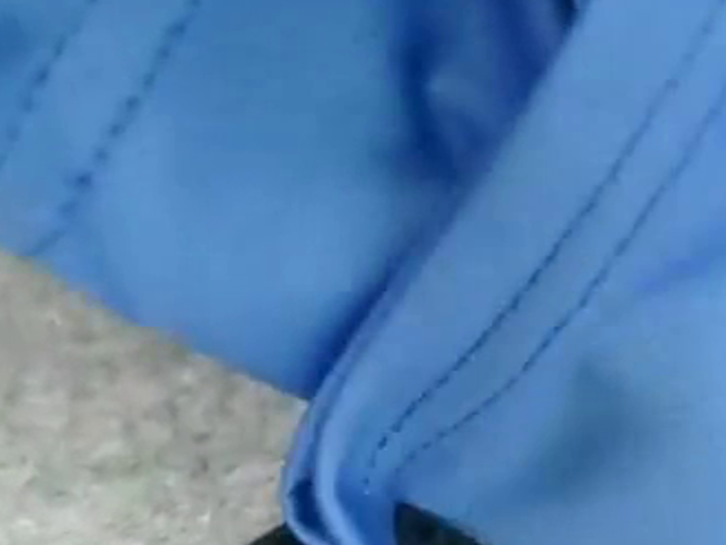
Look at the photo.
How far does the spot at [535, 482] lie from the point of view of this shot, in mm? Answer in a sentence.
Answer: Along the camera's viewing axis, the spot at [535, 482] is 127 mm out.
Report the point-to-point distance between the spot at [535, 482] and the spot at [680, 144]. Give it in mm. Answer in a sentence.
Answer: The direct distance between the spot at [535, 482] and the spot at [680, 144] works out to 46 mm.
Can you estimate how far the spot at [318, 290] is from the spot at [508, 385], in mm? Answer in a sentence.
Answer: The spot at [508, 385] and the spot at [318, 290] sit about 27 mm from each other.
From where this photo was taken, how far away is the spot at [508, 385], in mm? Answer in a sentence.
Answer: The spot at [508, 385] has a depth from the camera of 123 mm.
